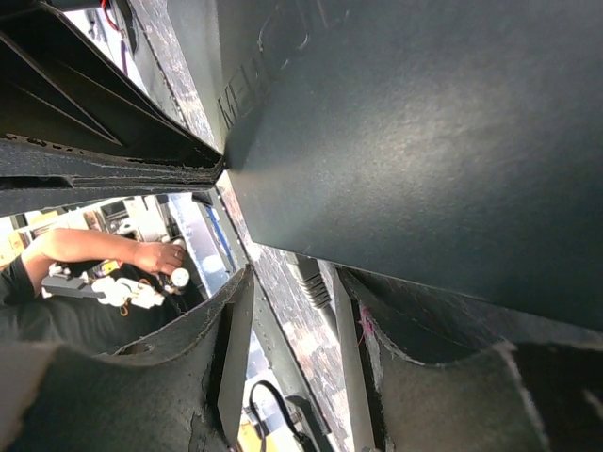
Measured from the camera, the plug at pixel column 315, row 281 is 15.3 cm away.
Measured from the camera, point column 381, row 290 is 12.8 cm away.
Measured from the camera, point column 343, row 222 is 7.8 cm away.
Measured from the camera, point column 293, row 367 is 30.8 cm away.
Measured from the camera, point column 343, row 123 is 6.4 cm away.
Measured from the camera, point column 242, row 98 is 10.5 cm away.
